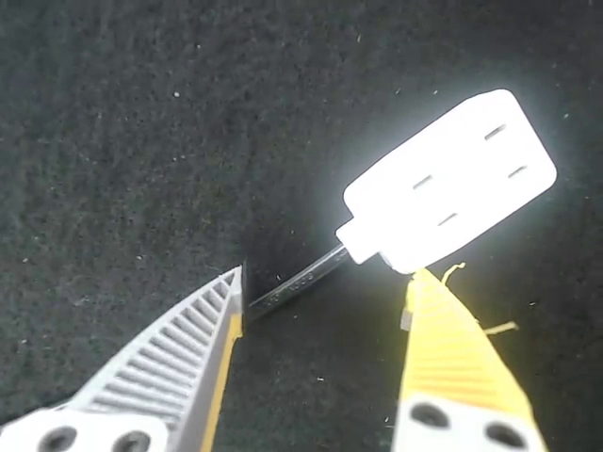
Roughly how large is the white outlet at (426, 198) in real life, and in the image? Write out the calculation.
True span ≈ 5.5 cm
Endpoints: (349, 251), (532, 127)
Span in pixels = √((532 - 349)² + (251 - 127)²) = 221 px
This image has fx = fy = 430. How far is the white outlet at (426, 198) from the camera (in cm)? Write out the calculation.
Depth = focal length · true span / span in pixels = 430 · 5.5 / 221 = 10.7 cm
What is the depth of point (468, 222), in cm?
10.8
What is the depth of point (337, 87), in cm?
12.5
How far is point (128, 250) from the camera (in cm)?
12.8
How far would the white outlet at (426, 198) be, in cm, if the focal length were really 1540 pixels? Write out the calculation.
Depth = focal length · true span / span in pixels = 1540 · 5.5 / 221 = 38.3 cm
